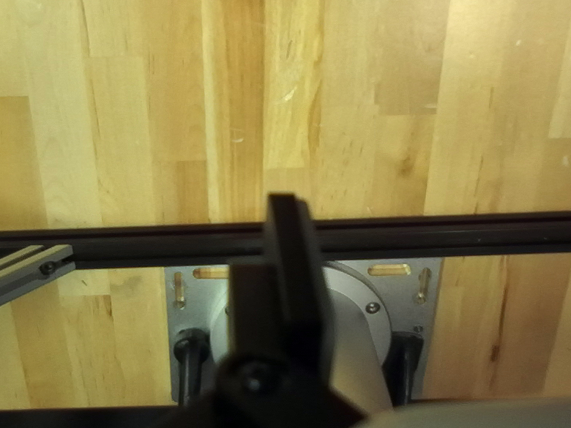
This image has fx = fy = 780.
**depth from camera for the spot at pixel (144,58)
No need to be exact.**
18 in

**What is the depth value of the spot at pixel (227,174)? No need to be exact.**
19 in

**What depth does the camera see the spot at pixel (274,126) at? No need to be exact.**
19 in

**The spot at pixel (104,306) to the spot at pixel (274,126), how far? No need to be exact.**
7 in

**need distance the spot at pixel (366,263) to the spot at pixel (227,174)
No need to be exact.**
4 in

**For this image, determine the depth of the spot at pixel (366,263). No need to be exact.**
21 in

